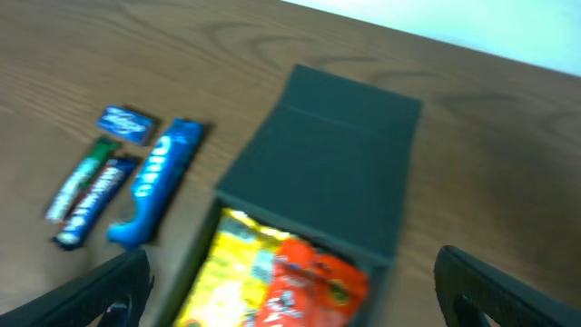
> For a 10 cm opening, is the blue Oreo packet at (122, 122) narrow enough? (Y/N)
Y
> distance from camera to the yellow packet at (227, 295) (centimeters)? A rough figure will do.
That's 32 cm.
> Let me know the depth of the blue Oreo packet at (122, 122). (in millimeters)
422 mm or so.
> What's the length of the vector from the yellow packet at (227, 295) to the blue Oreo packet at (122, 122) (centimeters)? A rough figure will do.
roughly 29 cm
